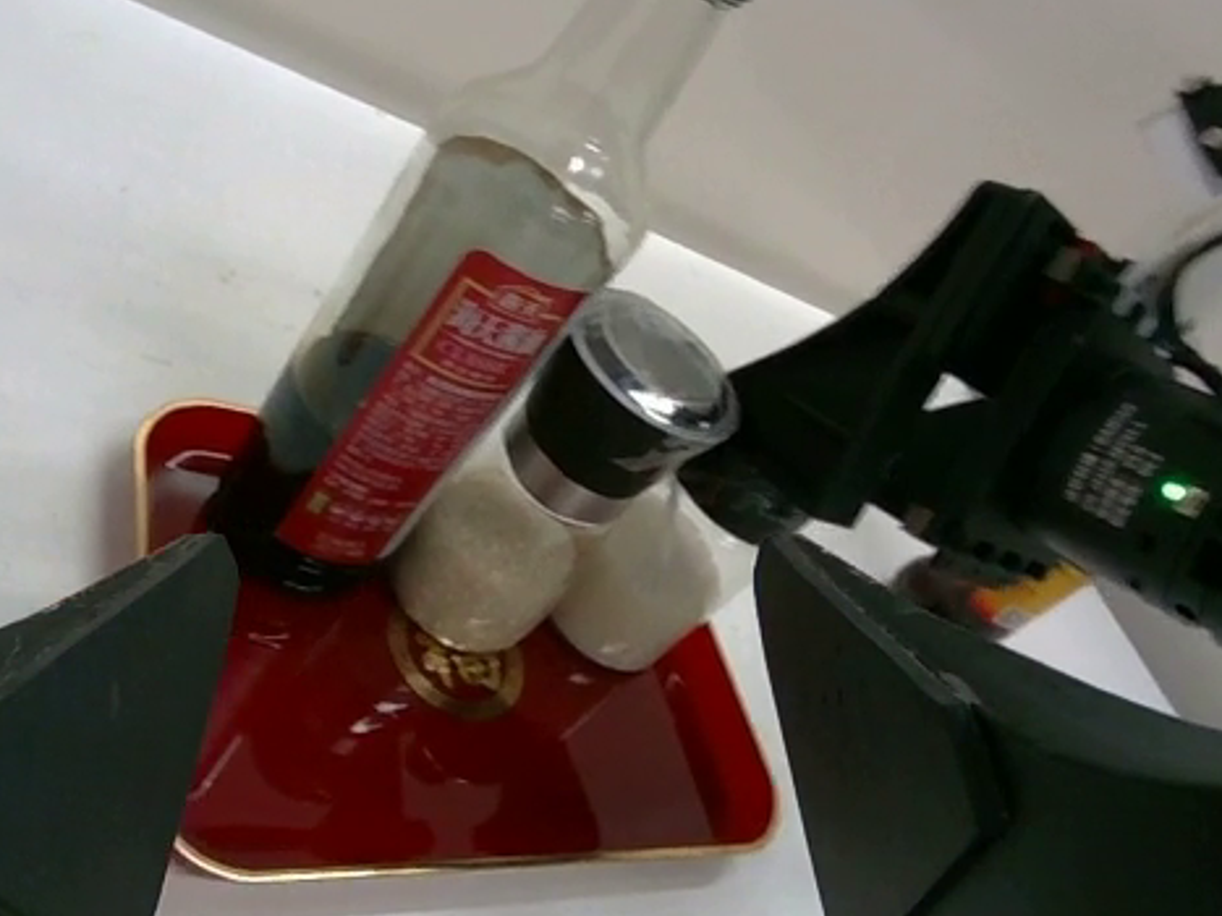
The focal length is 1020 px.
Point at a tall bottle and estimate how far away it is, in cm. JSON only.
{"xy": [516, 213], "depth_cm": 25.1}
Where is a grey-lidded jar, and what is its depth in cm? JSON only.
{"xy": [631, 396], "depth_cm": 29.4}
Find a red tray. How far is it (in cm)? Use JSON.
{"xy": [370, 749], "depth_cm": 32.3}
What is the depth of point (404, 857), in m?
0.31
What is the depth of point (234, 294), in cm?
43.6
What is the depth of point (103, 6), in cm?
52.7
